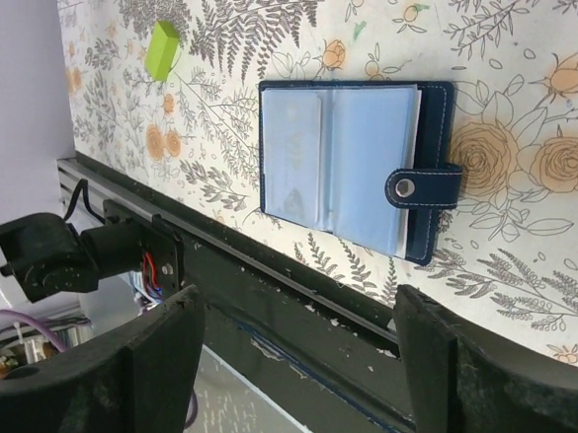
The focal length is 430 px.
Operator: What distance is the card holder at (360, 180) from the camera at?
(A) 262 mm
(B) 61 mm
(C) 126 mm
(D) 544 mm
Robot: A
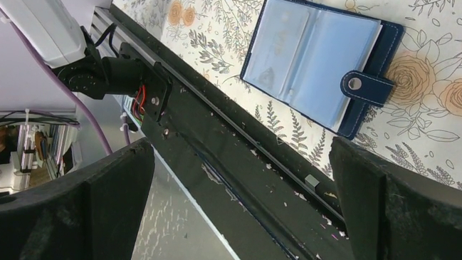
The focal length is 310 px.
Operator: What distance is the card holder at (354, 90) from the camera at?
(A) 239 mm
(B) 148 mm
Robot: A
